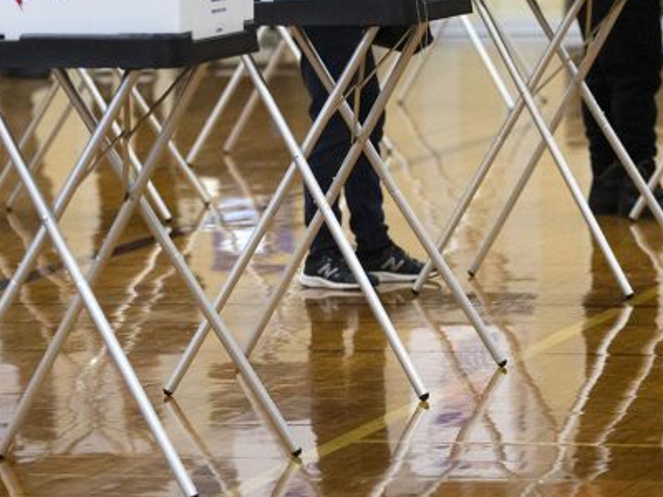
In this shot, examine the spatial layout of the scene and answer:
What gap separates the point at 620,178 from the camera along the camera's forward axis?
751 inches

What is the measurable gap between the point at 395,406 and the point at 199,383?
84 cm

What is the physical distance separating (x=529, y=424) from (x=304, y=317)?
10.0 feet

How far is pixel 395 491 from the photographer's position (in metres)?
10.8

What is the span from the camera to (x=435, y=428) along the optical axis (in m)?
12.1

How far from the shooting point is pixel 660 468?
439 inches

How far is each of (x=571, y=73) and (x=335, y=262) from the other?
0.98 metres

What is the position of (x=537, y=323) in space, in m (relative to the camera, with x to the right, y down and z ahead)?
(0.55, 0.20, 14.76)

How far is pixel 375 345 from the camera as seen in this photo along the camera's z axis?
1417 cm

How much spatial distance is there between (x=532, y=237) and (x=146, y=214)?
23.9 feet

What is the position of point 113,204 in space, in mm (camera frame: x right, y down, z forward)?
(-824, -166, 20961)

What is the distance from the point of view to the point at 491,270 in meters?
16.7

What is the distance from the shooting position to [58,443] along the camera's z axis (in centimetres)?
1197

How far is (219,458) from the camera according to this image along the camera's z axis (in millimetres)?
11549

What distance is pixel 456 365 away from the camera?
44.4ft

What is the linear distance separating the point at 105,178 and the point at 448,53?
503 inches

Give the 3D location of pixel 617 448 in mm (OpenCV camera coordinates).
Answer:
(595, 416, 11554)
